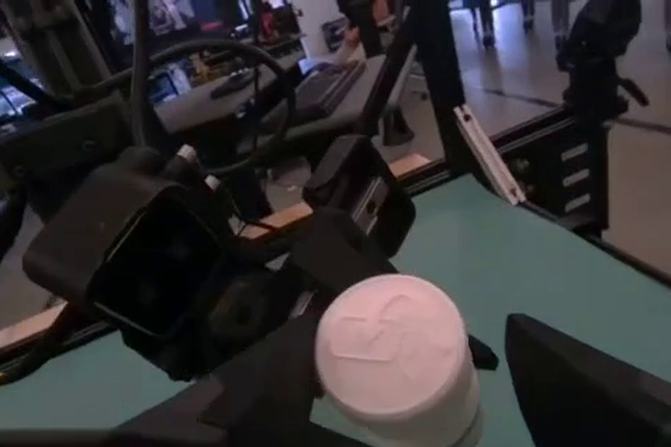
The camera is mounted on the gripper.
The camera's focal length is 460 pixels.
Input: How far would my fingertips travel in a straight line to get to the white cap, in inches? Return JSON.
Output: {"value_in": 0.6}
